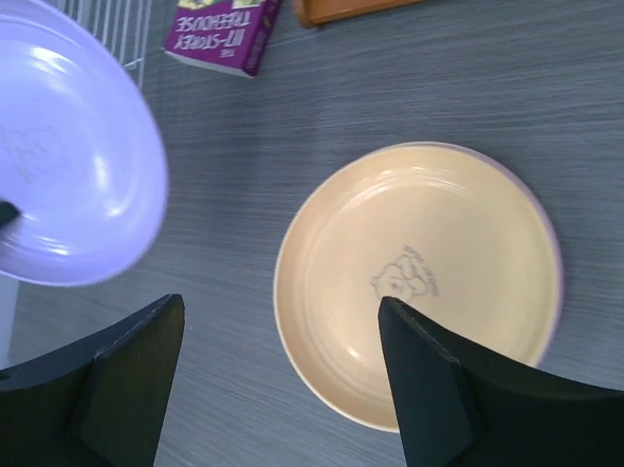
Moving sideways, through which edge could the lavender plate at (x=54, y=136) leave the frame only after the longer trip: right or left? Return JSON. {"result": "right"}
If the two vertical halves of the frame changed places, would the part of the yellow plate at (x=427, y=224) be found to the right of the centre line? Return JSON. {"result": "no"}
